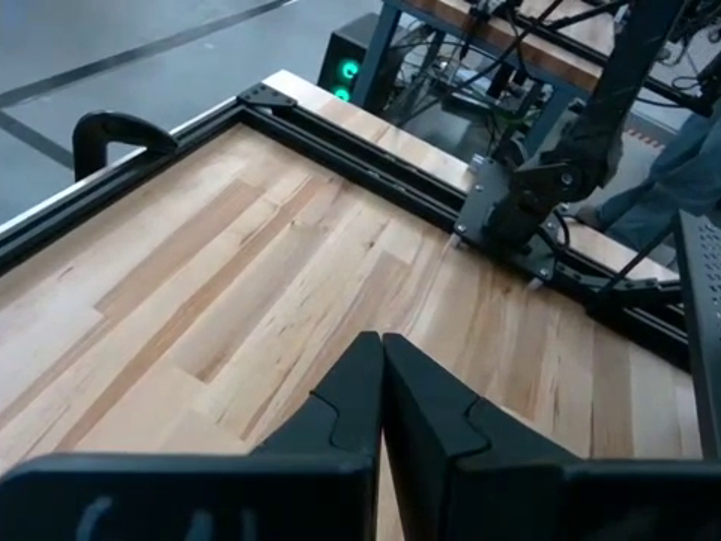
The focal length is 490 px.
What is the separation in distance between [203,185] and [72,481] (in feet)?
1.69

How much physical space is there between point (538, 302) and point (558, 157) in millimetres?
164

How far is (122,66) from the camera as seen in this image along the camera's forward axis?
220.1 centimetres

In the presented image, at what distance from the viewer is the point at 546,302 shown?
57.0cm

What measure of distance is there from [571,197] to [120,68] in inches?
90.19

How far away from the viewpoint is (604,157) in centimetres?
49.3

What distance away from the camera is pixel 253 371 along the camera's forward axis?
0.38 metres

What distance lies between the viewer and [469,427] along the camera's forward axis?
6.5cm

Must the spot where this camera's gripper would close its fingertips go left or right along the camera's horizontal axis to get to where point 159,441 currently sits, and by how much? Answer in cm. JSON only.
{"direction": "left", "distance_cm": 14.3}

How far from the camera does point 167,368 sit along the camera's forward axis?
36.2cm

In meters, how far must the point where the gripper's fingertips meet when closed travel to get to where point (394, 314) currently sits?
0.37

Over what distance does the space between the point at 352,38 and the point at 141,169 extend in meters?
1.67

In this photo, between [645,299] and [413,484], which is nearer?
[413,484]

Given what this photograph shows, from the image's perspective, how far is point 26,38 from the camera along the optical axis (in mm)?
2110

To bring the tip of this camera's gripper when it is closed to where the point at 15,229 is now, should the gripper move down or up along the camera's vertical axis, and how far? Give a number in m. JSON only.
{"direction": "up", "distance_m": 0.053}

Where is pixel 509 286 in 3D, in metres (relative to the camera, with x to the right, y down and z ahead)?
(0.172, 0.018, 0.568)

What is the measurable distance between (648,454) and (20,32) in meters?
2.75

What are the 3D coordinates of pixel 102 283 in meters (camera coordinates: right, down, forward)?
(-0.213, 0.011, 0.392)

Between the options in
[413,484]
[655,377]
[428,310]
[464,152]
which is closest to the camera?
[413,484]

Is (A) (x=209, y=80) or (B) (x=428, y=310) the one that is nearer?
(B) (x=428, y=310)

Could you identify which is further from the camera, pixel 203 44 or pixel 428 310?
pixel 203 44

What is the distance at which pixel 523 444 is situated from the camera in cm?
6.2

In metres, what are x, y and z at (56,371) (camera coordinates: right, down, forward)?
(-0.214, 0.071, 0.332)

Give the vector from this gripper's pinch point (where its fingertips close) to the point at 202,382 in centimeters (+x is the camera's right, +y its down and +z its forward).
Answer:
(-12.6, 6.5, 25.4)

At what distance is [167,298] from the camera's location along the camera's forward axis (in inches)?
15.88

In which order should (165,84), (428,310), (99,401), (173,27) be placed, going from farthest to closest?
1. (173,27)
2. (165,84)
3. (428,310)
4. (99,401)

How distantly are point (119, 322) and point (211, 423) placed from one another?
0.11 metres
